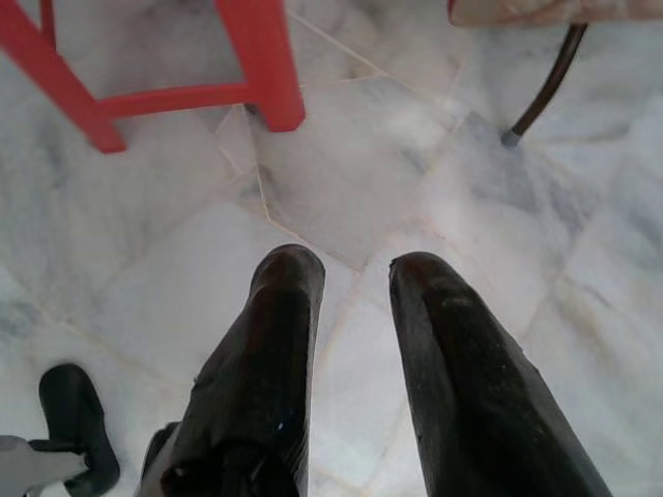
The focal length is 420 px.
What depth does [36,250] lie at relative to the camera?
2.075 ft

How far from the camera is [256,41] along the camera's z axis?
44.1 centimetres

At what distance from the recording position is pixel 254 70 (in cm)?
49.3

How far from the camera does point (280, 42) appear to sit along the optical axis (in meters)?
0.467

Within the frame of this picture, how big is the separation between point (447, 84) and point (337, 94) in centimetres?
18.6

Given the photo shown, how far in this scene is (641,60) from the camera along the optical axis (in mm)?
737

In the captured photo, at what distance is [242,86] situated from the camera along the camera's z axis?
0.530 m

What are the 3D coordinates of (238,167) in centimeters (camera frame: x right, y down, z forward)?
(-13.8, -12.3, 65.9)

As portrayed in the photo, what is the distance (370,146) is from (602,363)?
51.5 cm

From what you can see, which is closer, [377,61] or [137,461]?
[137,461]

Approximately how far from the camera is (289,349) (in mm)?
63

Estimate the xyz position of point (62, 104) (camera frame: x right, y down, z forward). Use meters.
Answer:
(-0.319, -0.171, 0.506)

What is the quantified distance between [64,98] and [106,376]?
1.274 ft

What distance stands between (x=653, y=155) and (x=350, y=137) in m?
0.520

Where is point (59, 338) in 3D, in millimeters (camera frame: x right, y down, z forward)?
(-396, 138, 621)

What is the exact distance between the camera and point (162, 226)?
2.113ft

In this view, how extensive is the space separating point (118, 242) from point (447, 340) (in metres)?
0.665

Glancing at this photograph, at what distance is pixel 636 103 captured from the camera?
717 mm

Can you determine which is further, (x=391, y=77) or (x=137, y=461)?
(x=391, y=77)

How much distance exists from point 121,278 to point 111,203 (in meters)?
0.116
